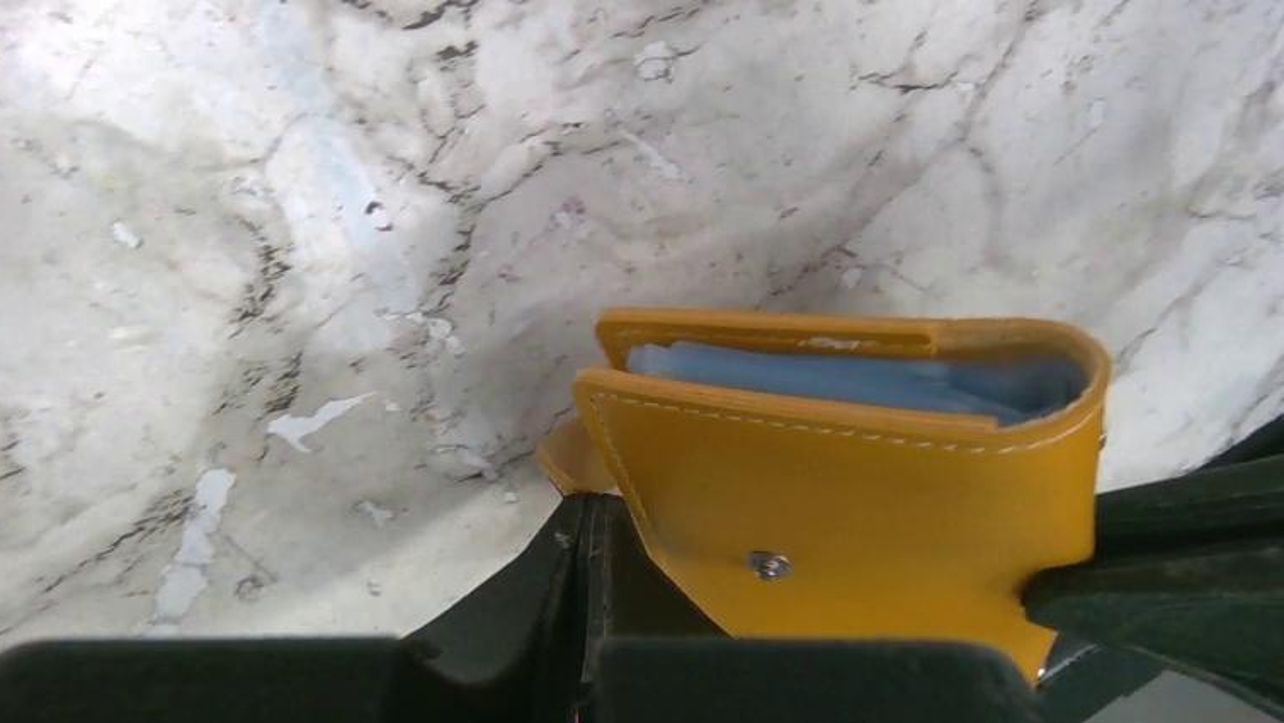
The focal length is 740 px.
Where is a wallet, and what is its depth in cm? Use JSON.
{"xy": [844, 519], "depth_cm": 11.5}
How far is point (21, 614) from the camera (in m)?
0.139
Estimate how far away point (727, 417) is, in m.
0.106
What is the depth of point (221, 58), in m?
0.116
